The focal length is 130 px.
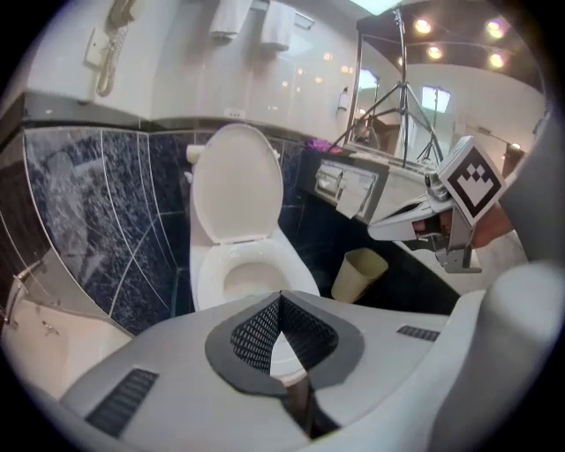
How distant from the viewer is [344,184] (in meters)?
0.519

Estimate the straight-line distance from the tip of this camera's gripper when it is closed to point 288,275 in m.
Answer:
0.366

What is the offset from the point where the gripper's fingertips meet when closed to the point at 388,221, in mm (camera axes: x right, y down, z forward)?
(148, -59, 50)

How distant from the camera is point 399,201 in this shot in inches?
13.30

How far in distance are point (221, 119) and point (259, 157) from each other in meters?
0.297

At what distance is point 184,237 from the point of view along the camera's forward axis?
2.328 ft

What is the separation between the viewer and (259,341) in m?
0.070

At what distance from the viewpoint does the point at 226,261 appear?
1.478ft

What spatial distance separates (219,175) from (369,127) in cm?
106.2

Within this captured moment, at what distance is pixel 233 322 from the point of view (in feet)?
0.193

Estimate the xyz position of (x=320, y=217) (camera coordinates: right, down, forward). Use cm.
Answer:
(34.0, -6.0, 109.9)

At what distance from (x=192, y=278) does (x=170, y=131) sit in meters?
0.635

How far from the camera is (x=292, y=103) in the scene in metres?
0.576

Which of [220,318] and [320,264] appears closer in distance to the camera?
[220,318]

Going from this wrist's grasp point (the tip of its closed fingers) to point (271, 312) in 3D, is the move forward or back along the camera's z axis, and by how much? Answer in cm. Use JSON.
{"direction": "back", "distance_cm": 2.7}

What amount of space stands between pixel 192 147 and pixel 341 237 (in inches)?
44.42

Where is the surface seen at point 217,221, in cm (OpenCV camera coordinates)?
(-23.8, -1.4, 48.6)

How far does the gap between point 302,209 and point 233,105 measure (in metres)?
0.771

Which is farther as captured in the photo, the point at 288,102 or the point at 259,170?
the point at 288,102

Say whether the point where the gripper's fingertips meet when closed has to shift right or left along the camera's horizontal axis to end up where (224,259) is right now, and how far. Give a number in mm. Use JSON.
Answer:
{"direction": "left", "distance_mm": 204}

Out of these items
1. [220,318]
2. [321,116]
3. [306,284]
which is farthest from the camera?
[321,116]

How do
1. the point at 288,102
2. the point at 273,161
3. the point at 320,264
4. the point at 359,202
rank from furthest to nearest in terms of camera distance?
the point at 320,264 > the point at 288,102 > the point at 273,161 > the point at 359,202

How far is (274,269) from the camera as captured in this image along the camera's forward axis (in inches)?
19.83

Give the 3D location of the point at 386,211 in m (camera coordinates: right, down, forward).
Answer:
(0.364, -0.046, 0.386)

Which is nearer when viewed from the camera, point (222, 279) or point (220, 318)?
point (220, 318)

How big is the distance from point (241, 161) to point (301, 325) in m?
0.521

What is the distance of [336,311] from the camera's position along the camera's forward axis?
6.6 centimetres
